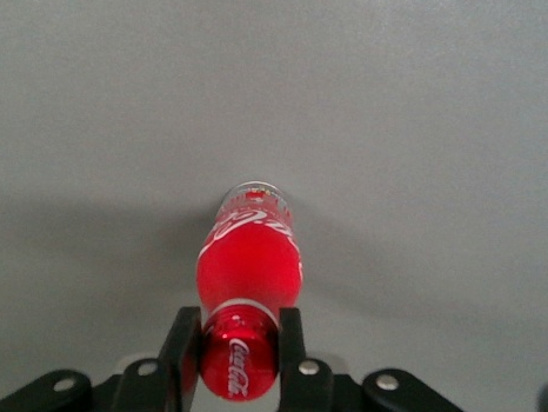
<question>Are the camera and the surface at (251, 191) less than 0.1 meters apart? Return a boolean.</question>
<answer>False</answer>
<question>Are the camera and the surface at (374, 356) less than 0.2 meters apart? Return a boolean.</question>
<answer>False</answer>
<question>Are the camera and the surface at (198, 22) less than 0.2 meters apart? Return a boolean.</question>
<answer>False</answer>
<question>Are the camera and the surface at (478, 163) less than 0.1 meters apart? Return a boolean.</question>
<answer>False</answer>
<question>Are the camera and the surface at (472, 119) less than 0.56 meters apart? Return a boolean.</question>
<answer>True</answer>
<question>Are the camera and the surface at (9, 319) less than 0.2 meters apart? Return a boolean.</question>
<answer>False</answer>
